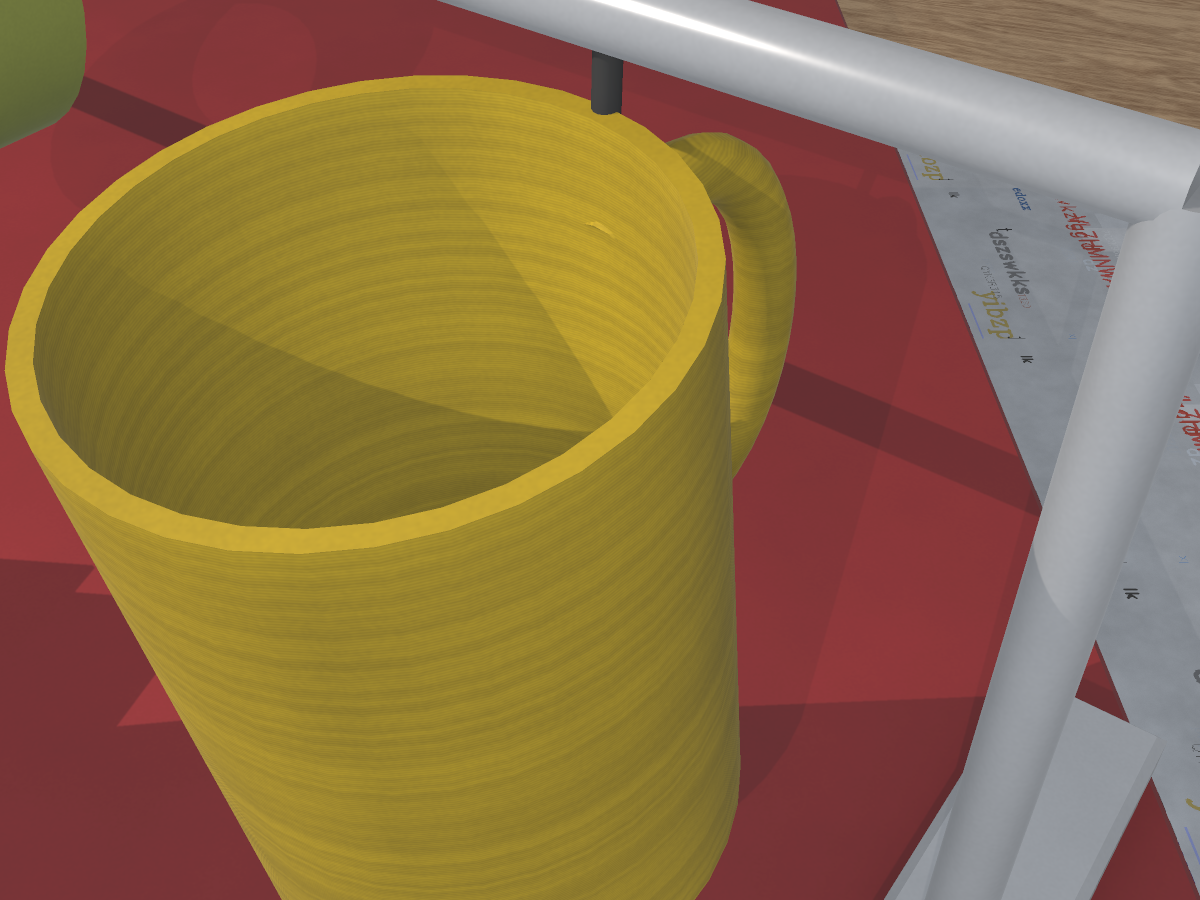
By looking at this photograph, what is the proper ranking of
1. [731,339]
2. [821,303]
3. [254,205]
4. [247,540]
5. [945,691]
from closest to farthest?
[247,540]
[254,205]
[731,339]
[945,691]
[821,303]

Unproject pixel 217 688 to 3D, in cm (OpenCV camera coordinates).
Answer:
(-4.2, 2.6, 15.5)

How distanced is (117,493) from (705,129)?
0.389 metres

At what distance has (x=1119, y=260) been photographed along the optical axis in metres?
0.145

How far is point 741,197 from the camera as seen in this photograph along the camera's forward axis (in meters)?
0.202

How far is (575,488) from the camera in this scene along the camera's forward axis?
0.136 meters

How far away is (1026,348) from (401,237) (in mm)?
1637

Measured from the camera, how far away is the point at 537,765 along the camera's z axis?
0.539 feet

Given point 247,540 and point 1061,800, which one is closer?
point 247,540

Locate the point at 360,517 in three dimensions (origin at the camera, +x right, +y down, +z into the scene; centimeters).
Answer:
(-4.0, 1.1, 23.6)

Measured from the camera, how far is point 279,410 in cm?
21.1

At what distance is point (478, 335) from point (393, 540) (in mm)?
87

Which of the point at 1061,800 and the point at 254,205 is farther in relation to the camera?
the point at 1061,800

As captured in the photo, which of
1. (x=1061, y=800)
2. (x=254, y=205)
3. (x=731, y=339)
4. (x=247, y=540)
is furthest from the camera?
(x=1061, y=800)

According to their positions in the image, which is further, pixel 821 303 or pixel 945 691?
pixel 821 303

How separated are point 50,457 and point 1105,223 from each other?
2007 millimetres

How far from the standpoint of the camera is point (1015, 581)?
330 mm

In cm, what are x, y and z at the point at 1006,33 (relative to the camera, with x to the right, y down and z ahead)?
(58.4, -59.9, 204.0)

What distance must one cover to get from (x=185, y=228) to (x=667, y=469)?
0.076 meters

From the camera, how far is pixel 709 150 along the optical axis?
0.194 meters

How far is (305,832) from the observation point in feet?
0.578

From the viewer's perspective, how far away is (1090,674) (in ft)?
1.013

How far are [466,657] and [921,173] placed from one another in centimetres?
203.0
